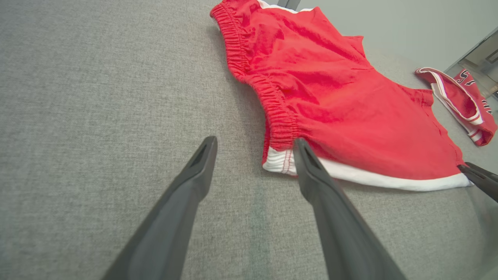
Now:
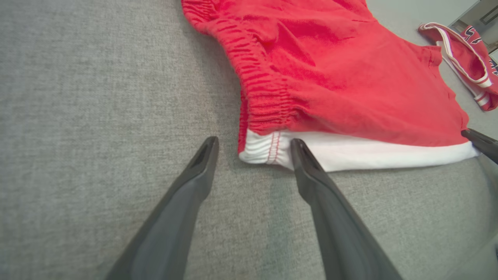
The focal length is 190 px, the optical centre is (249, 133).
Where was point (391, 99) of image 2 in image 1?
[383, 133]
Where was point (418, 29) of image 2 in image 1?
[415, 72]
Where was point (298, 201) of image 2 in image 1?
[306, 205]
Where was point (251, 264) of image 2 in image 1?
[272, 246]
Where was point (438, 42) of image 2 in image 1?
[432, 84]
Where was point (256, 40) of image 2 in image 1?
[278, 89]
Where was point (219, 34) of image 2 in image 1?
[254, 85]
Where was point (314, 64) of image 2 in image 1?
[319, 103]
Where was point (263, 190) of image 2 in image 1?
[281, 194]
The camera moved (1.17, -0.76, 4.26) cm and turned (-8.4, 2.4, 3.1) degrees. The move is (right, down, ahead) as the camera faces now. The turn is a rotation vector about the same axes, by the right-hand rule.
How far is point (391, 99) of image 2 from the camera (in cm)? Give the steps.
In image 1: (383, 133)
Lens distortion: small
Without the rotation = (383, 133) rotated by (8.4, -2.4, -3.1) degrees = (372, 98)
Shift in x = 372 - 391 = -19 px
Pixels from centre = 372 - 249 = 123 px
Depth = (focal length * move right - pixels from centre * move ahead) / shift = (190 * 1.17 - 123 * 4.26) / (-19) = (222.3 - 523.98) / (-19) = -301.68 / (-19) = 15.9 cm
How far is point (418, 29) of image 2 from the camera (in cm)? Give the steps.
In image 1: (415, 72)
Lens distortion: too large to triangulate
Depth by eye: about 33.3 cm
